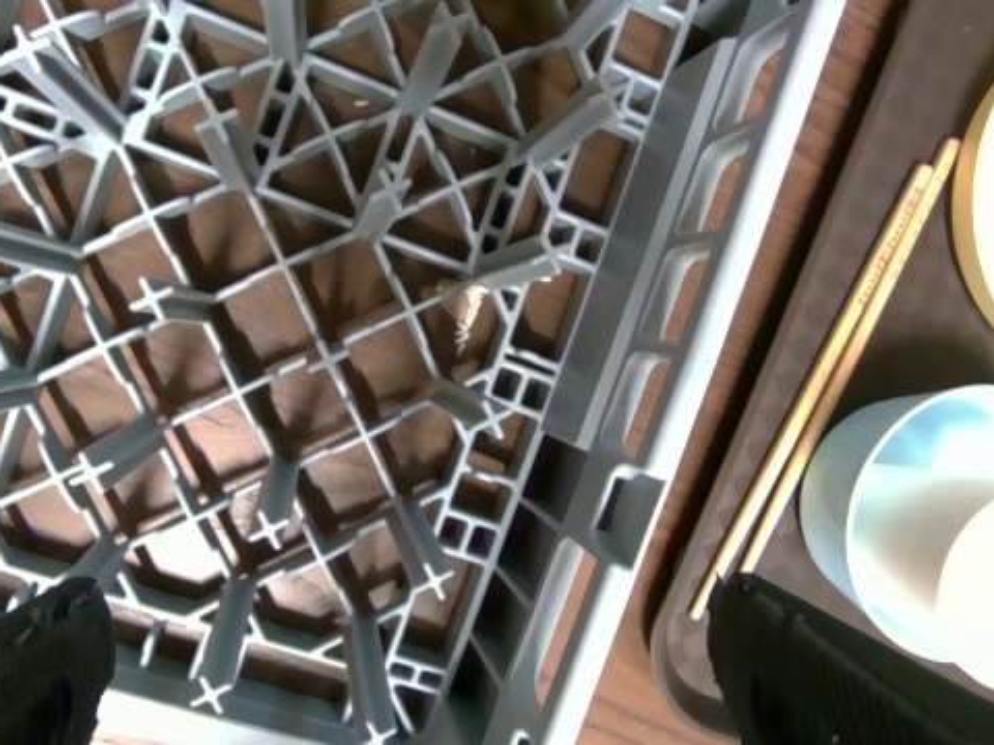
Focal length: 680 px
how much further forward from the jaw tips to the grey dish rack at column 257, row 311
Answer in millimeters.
198 mm.

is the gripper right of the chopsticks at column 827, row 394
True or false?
False.

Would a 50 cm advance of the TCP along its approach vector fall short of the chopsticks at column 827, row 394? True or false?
False.

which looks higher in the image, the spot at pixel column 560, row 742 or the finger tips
The finger tips are higher in the image.

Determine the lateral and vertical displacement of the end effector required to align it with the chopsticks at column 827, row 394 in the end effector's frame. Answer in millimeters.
Move 202 mm right and 77 mm down.

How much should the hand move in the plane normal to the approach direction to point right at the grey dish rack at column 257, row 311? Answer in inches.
Move 2.5 in left and 1.2 in down.

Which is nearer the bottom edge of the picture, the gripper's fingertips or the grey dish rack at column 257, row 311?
The gripper's fingertips are nearer the bottom of the picture than the grey dish rack at column 257, row 311.

